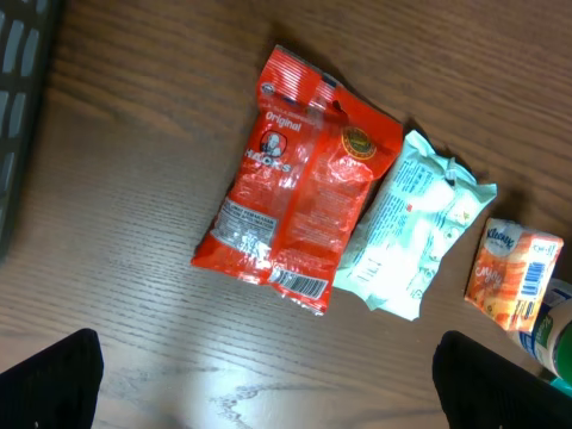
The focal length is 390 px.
**how far away is the spot at (199, 144) from the camera in this shot
A rough figure will do.**
Approx. 28 cm.

**Which is farther from the spot the photo was taken from, the spot at (520, 153) or the spot at (110, 103)?**
The spot at (520, 153).

**Which of the spot at (31, 148) and the spot at (242, 317) is at the front, depth-wise?**
The spot at (31, 148).

**Would you say the spot at (554, 335) lies more than 22 cm from where the camera is?**
Yes.

**What is the distance between the spot at (110, 103) and the spot at (374, 255), measured point to point? A rough figure will do.**
Approx. 22 cm.

**How far does the spot at (374, 255) lie from the point of view of this shot? A rough figure will do.**
Approx. 29 cm.

